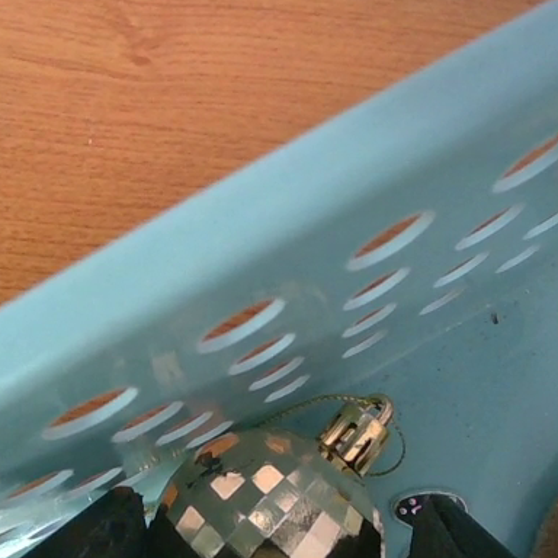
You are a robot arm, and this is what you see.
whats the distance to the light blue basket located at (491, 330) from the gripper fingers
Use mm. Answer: My estimate: 56 millimetres.
